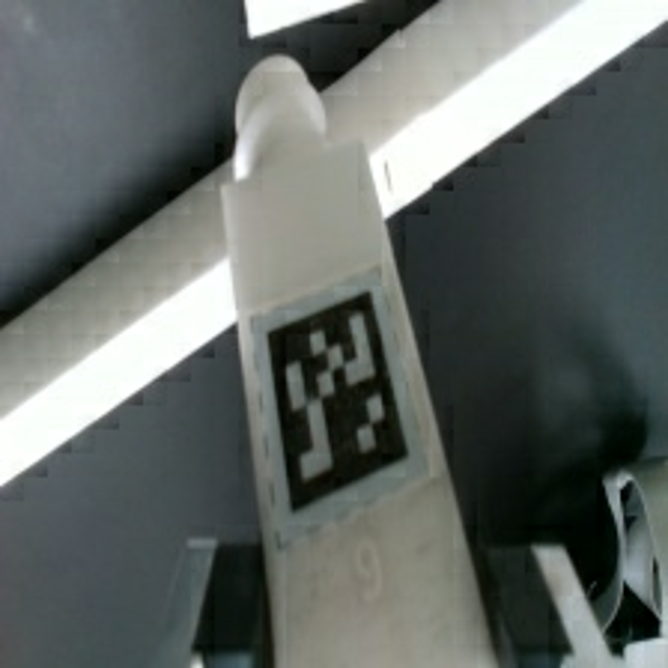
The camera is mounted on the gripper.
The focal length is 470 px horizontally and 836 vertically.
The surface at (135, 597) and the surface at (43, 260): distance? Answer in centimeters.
~19.2 centimeters.
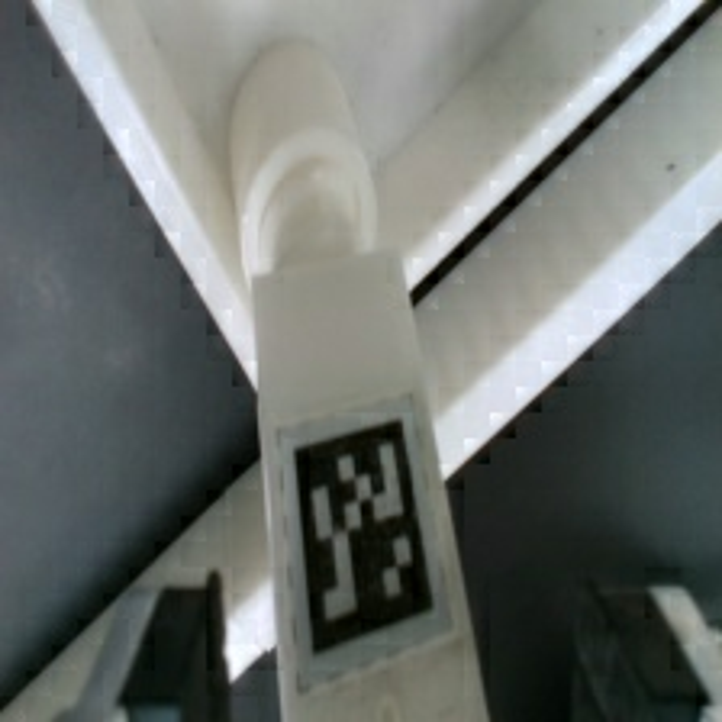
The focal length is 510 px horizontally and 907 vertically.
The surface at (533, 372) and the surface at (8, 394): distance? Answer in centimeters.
~16.3 centimeters.
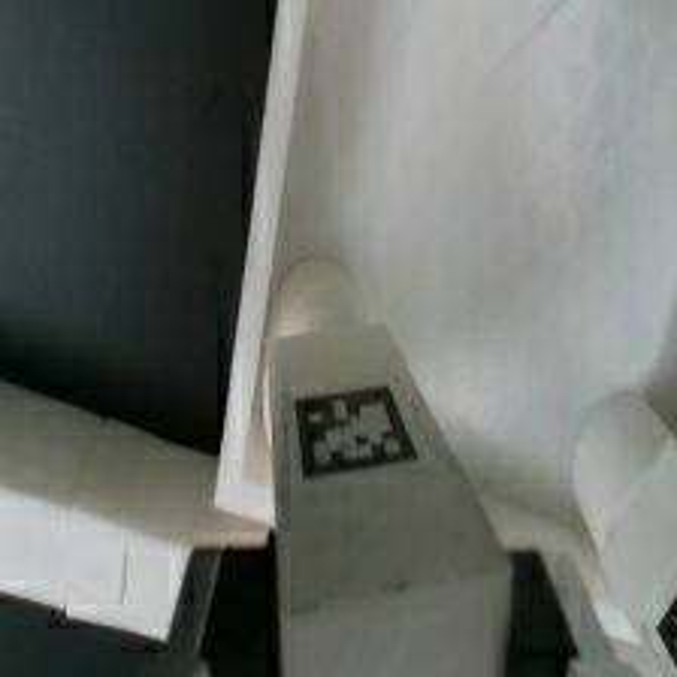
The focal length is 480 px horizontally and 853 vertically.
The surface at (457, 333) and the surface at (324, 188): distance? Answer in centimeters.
~5.3 centimeters.
